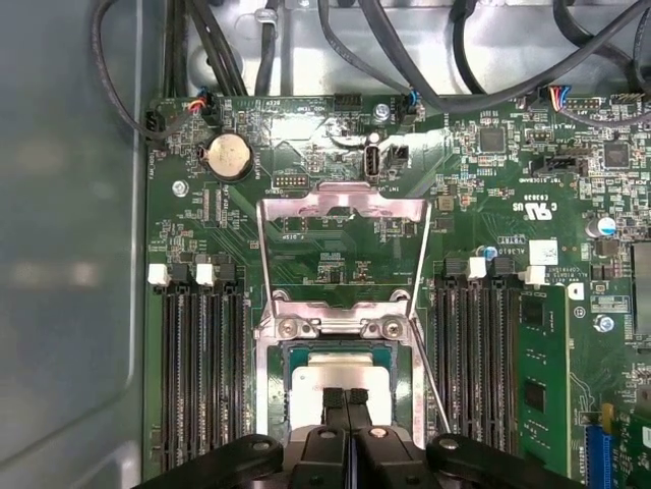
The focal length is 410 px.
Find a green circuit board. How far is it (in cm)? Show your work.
Location: (516, 180)
Endpoints: (172, 285), (640, 294)
Span in the image = √((640 - 172)² + (294 - 285)²) = 468 px
Real span ≈ 21.0 cm
Distance from the camera = focal length × real span / span in the image = 410 × 21.0 / 468 = 18.4 cm
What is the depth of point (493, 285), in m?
0.178
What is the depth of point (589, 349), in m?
0.182
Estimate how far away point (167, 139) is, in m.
0.191
